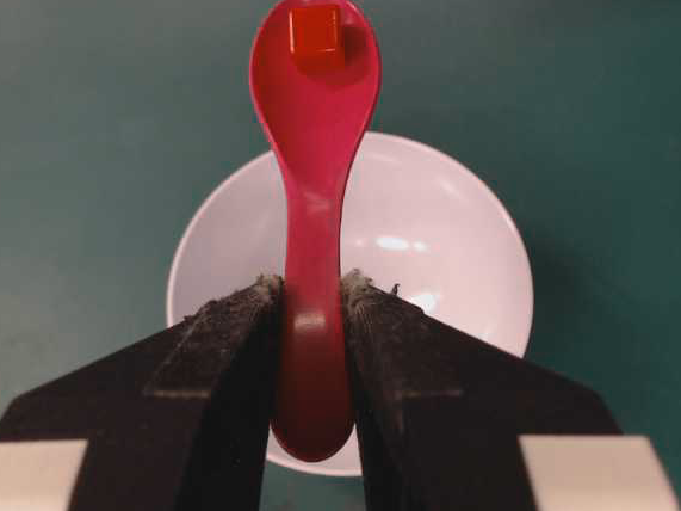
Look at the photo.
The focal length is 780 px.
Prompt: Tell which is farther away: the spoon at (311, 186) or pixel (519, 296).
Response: pixel (519, 296)

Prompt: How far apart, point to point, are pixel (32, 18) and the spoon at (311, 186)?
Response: 400 mm

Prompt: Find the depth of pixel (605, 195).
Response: 412 mm

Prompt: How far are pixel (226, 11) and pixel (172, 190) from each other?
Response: 129 mm

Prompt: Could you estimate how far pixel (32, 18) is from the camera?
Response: 492 mm

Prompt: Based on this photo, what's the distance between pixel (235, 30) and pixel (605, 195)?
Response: 238 mm

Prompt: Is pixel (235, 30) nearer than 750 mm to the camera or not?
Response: yes

